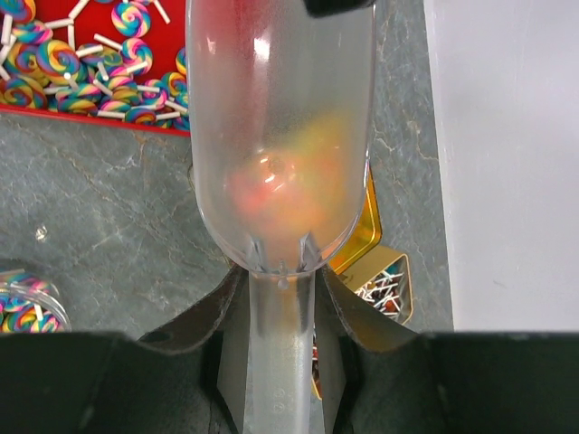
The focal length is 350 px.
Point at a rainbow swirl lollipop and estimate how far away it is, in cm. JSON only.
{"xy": [131, 18], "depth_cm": 25.6}
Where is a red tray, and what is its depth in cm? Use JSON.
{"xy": [166, 38], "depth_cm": 27.7}
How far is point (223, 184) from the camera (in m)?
0.113
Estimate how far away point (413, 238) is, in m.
0.564
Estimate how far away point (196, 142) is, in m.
0.114
